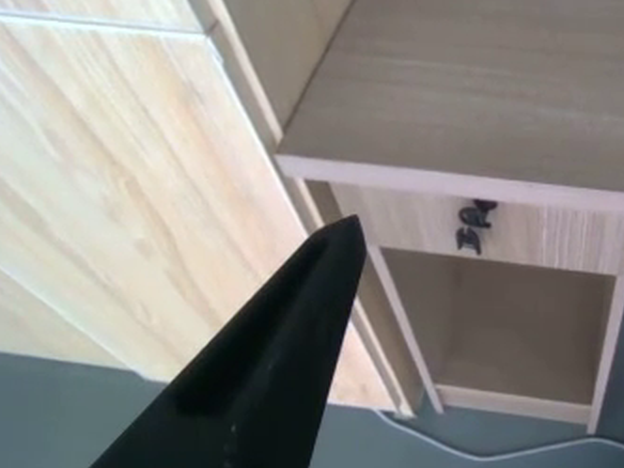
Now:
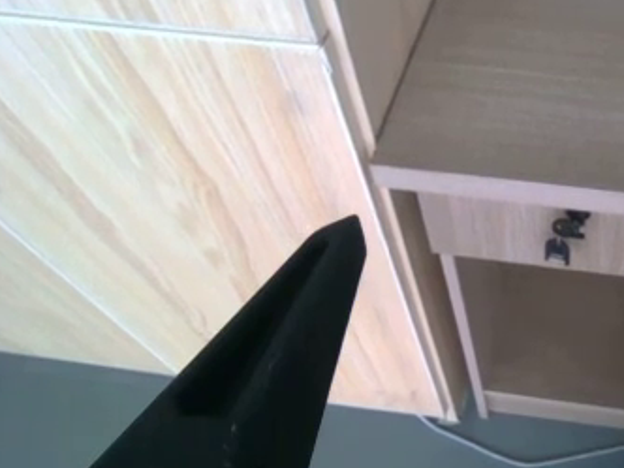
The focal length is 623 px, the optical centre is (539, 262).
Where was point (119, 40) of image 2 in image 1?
[12, 30]
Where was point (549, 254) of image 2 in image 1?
[461, 244]
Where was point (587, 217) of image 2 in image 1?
[494, 206]
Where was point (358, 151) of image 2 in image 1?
[263, 141]
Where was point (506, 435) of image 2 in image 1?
[461, 429]
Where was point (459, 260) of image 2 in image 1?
[385, 251]
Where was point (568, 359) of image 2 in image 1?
[519, 354]
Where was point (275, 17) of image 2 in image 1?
[158, 6]
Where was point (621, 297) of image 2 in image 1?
[574, 292]
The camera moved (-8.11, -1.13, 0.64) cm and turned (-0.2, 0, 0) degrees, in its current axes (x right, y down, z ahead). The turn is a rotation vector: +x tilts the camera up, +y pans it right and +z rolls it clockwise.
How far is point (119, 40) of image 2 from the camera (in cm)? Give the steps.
Match in image 1: (12, 30)
Lens distortion: too large to triangulate
Estimated depth ≈ 43.7 cm
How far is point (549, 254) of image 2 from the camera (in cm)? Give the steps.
Match in image 1: (461, 244)
Lens distortion: small
Without the rotation = (461, 244) rotated by (0.2, 0, 0) degrees = (461, 242)
Shift in x = 461 − 549 = -88 px
Pixels from centre = 461 − 539 = -78 px
Depth = (focal length × move right − pixels from centre × move ahead) ÷ shift = (623 × (-8.11) − (-78) × 0.64) ÷ (-88) = (-5052.53 − (-49.92)) ÷ (-88) = -5002.61 ÷ (-88) = 56.8 cm
